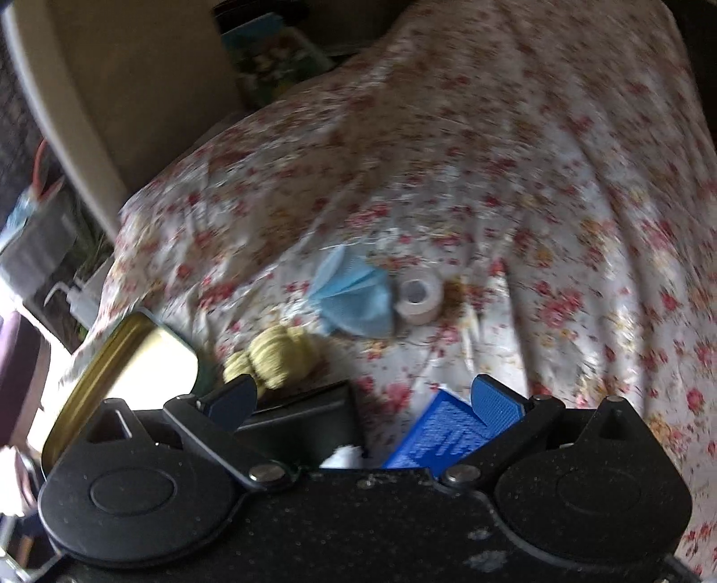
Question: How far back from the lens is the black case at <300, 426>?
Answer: 0.26 metres.

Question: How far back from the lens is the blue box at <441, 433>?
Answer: 0.23 metres.

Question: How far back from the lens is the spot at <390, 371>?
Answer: 0.32 metres.

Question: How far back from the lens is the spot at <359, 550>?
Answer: 0.04 metres.

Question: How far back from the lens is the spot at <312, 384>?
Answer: 0.32 metres.

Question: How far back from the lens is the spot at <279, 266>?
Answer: 0.41 metres.

